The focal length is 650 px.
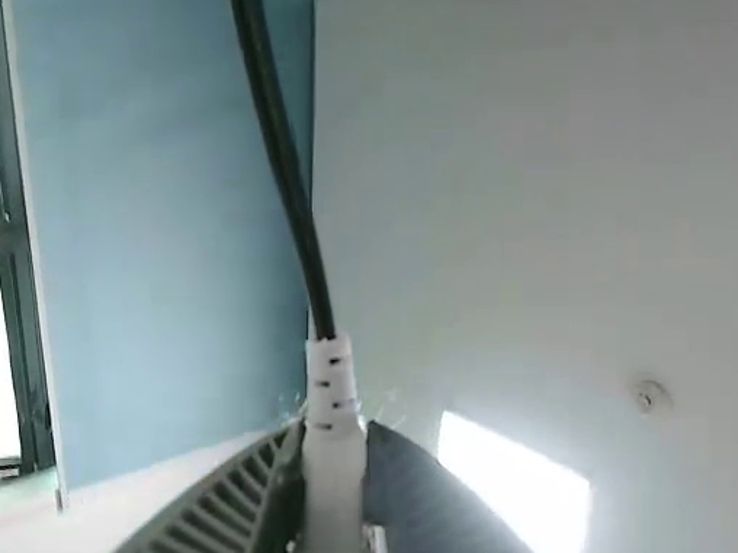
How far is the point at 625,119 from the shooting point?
79.1 cm

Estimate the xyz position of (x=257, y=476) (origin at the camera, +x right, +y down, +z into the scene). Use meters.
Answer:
(-0.019, 0.033, 0.108)

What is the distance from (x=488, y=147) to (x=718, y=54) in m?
0.338

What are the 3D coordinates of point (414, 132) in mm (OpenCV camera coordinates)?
(75, -235, 1090)

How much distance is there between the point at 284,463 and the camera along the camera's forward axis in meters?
0.109

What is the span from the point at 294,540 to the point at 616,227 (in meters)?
0.796

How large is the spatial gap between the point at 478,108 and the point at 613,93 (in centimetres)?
21.8

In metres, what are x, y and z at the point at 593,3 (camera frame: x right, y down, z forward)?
(0.261, -0.317, 0.789)

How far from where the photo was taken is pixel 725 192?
0.716 metres

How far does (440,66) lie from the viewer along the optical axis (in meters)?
1.009

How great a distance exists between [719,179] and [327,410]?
72.3 cm

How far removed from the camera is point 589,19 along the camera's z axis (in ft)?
2.619

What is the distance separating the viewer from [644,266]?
0.814m

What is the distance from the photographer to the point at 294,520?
11.2cm

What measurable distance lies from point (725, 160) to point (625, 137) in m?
0.121

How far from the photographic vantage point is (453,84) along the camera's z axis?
996 mm

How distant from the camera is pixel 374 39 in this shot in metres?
1.115

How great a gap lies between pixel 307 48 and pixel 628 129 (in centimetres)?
65.7
